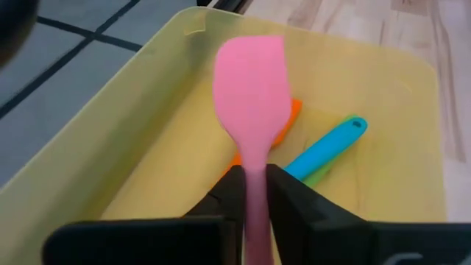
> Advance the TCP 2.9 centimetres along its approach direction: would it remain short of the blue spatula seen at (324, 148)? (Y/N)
Y
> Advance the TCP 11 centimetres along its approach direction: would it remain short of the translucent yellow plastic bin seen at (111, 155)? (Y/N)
N
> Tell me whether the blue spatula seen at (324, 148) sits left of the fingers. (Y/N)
N
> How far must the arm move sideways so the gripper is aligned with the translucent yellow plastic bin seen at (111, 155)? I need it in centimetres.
Left 9.7 centimetres
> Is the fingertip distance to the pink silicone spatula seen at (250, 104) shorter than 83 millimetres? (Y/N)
Y
